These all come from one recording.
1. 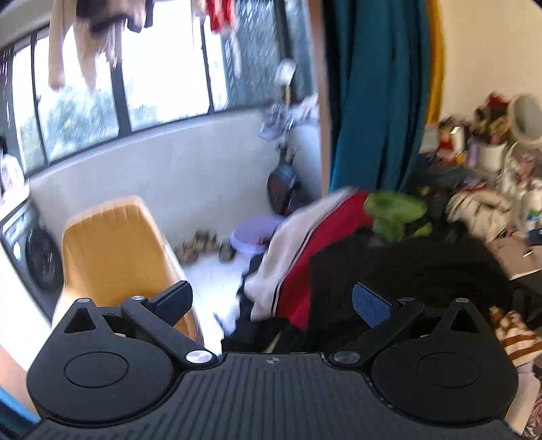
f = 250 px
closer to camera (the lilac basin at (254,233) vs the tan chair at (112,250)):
The tan chair.
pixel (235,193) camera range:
86.6 inches.
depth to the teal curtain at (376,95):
22.0 inches.
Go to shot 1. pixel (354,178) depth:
28.1 inches.
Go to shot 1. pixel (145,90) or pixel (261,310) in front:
Pixel (261,310).
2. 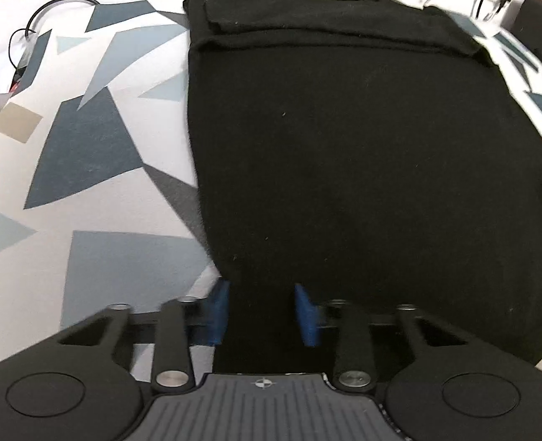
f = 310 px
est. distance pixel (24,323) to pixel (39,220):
3.1 inches.
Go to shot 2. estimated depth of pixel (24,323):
5.8 inches.
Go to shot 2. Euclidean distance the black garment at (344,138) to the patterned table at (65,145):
9.2 inches.
